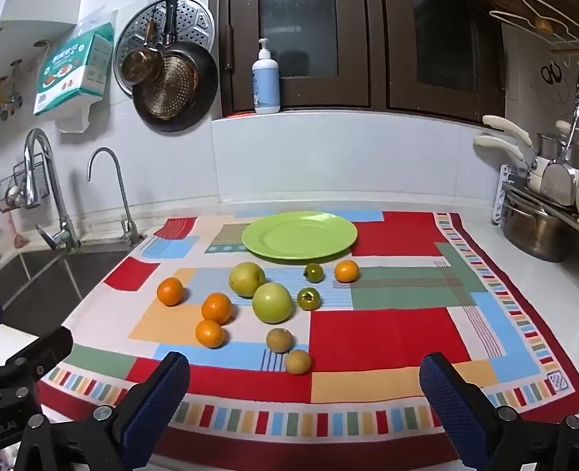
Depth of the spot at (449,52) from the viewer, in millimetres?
approximately 522 millimetres
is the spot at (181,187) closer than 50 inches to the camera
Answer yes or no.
yes
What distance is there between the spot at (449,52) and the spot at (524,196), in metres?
approximately 0.411 metres
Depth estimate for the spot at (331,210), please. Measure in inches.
approximately 25.5 inches
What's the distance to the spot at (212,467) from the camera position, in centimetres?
approximately 16.1 centimetres
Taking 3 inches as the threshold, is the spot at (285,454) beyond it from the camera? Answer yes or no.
yes
